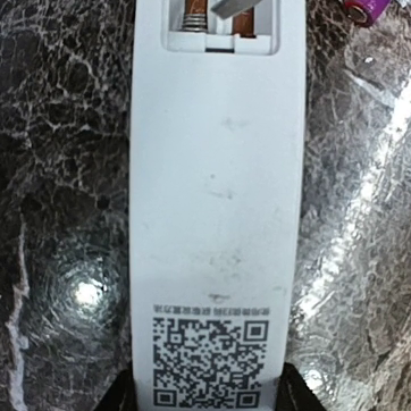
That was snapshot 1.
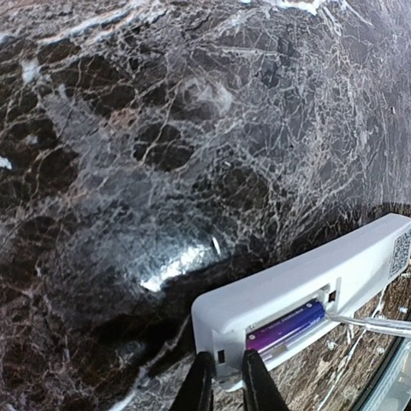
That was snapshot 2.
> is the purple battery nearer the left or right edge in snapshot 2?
right
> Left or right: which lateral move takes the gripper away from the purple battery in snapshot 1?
left
